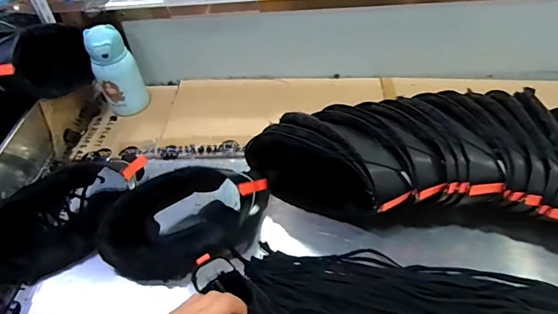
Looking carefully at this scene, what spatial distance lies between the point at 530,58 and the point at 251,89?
560 millimetres

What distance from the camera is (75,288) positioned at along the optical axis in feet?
1.892

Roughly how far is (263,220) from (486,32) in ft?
1.915

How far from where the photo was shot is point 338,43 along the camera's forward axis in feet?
2.917

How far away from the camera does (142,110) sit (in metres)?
0.798

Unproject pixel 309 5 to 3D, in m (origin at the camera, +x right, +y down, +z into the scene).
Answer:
(0.056, -0.280, 0.749)

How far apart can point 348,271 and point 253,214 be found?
0.170 m

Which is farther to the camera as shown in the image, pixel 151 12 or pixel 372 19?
pixel 372 19

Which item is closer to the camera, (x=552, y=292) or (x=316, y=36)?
(x=552, y=292)

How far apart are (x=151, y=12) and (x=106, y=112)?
0.703ft

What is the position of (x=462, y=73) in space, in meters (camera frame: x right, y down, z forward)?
(0.387, -0.175, 0.853)

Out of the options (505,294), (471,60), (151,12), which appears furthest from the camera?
(471,60)

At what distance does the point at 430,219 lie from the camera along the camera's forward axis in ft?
1.888

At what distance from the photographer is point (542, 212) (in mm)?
526

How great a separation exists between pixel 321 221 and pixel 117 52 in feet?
1.505

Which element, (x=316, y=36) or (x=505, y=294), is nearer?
(x=505, y=294)

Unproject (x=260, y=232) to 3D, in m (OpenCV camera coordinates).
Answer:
(-0.027, 0.111, 0.592)

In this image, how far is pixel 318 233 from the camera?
60.3 cm

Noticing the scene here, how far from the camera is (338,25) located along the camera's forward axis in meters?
0.855

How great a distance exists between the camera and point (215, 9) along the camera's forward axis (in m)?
0.760

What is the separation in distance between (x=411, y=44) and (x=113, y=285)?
72.9 centimetres

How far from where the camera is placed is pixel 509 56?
32.06 inches

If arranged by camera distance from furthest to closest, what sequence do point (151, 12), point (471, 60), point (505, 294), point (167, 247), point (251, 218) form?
point (471, 60) → point (151, 12) → point (251, 218) → point (167, 247) → point (505, 294)
